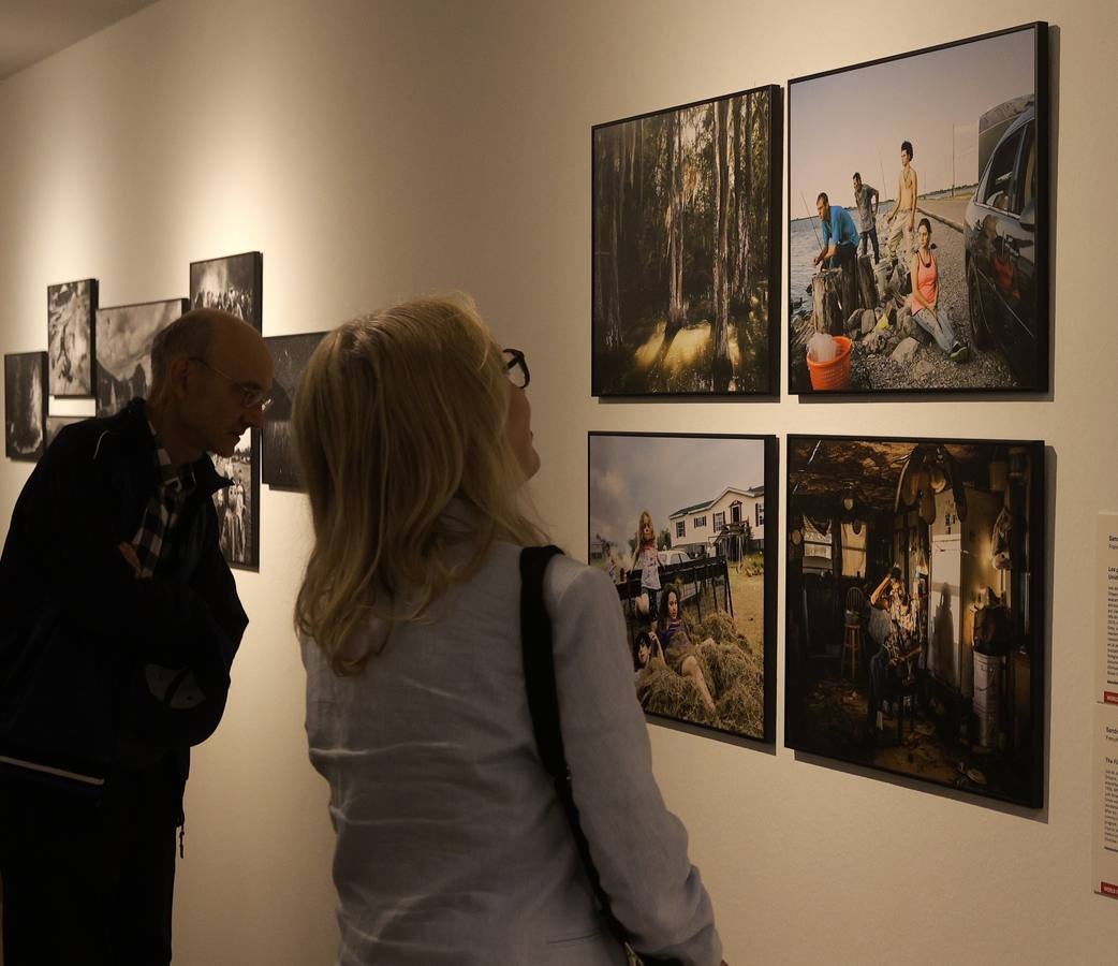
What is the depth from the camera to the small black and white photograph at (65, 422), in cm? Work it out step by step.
Edges: (45, 446), (92, 416)
Actual size across the line of sight: about 24.2 cm
Apparent size = sqrt((92 - 45)^2 + (446 - 416)^2) = 56 px
Focal length: about 1200 px
Distance from the camera = focal length * actual size / apparent size = 1200 * 24.2 / 56 = 518.6 cm
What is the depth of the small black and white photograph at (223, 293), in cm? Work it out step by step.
Edges: (259, 251), (259, 332)
Actual size across the line of sight: about 28.0 cm
Apparent size = 332 - 251 = 81 px
Distance from the camera = focal length * actual size / apparent size = 1200 * 28.0 / 81 = 414.8 cm
